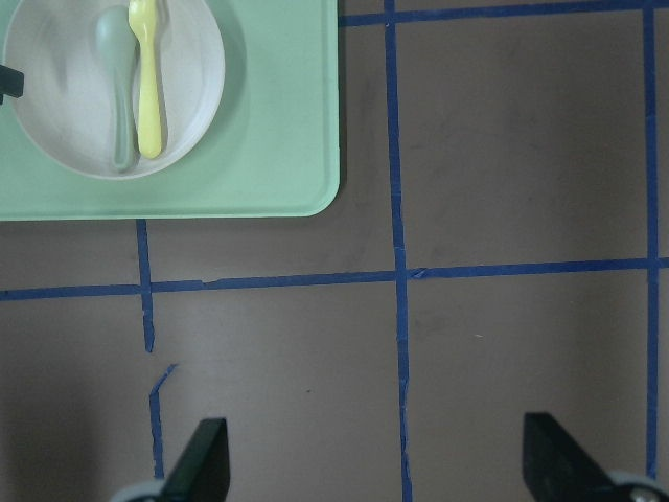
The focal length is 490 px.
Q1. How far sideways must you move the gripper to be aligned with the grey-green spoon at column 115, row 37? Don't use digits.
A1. Twenty-one centimetres to the left.

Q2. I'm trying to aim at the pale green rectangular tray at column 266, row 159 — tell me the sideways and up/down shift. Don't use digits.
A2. Eight centimetres to the left, eleven centimetres up.

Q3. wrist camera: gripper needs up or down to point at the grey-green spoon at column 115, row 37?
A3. Up.

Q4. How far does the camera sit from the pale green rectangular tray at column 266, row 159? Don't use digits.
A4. Forty-five centimetres.

